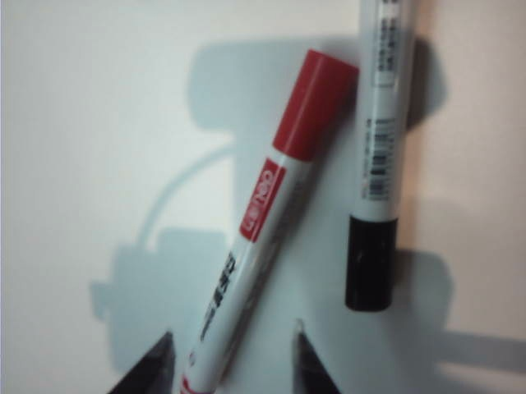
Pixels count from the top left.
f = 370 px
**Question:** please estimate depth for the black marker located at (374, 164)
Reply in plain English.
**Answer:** Somewhere near 10.9 cm.

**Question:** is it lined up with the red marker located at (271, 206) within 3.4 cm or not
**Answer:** yes

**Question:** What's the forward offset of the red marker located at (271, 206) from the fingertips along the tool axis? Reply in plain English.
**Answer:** The red marker located at (271, 206) is 4.0 cm ahead.

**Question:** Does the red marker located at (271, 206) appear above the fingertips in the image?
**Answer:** Yes.

